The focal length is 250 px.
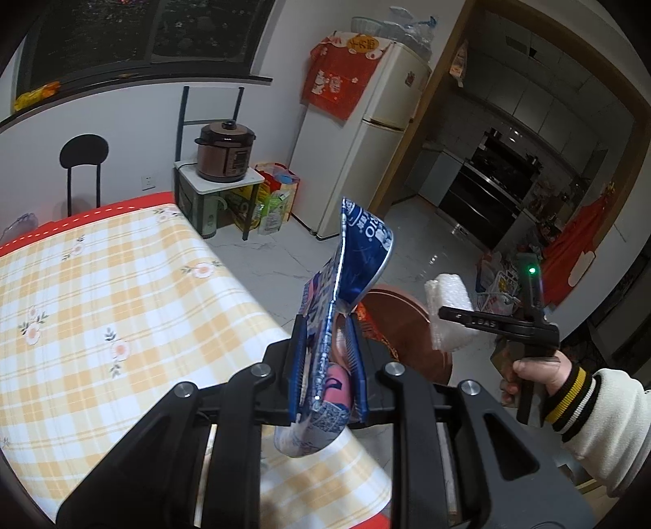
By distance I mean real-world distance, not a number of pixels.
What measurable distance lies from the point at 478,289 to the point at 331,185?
160.6cm

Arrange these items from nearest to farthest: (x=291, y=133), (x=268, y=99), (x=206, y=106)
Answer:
(x=206, y=106) < (x=268, y=99) < (x=291, y=133)

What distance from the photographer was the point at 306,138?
1.506m

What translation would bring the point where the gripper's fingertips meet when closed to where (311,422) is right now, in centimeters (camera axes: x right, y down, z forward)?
(-0.5, 2.1, -5.7)

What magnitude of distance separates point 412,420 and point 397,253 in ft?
6.567

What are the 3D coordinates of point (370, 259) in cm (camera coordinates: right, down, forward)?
(2.3, -0.1, 13.0)

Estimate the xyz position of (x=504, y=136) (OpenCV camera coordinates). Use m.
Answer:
(2.331, -1.623, 2.343)

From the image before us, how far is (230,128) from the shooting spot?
987 millimetres

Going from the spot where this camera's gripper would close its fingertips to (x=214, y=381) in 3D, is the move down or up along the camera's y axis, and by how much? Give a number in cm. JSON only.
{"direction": "down", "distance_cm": 10.1}

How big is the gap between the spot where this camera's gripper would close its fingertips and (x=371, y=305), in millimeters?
402

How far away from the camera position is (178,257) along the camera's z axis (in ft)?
1.106

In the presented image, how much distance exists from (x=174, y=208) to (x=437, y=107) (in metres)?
1.870

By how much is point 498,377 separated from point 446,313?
164.2 centimetres

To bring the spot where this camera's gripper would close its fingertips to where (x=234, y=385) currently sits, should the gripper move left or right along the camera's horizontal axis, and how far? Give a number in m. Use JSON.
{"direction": "left", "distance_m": 0.028}

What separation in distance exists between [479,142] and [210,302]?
358.0 cm

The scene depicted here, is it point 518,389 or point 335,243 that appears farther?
point 335,243

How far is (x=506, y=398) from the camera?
8.63 inches

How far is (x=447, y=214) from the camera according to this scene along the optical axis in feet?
9.507

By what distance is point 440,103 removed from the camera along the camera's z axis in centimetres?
147.8

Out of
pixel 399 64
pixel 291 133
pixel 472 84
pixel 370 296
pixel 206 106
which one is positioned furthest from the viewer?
pixel 472 84

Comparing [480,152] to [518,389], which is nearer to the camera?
[518,389]

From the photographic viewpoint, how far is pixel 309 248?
164.8cm

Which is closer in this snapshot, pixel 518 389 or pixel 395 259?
pixel 518 389

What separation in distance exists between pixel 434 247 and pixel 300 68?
6.352 feet

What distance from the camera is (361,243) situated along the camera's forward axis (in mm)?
132

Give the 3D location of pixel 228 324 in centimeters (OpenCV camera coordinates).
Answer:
(-11.8, 7.7, 28.0)

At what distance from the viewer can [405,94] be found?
3.913 ft
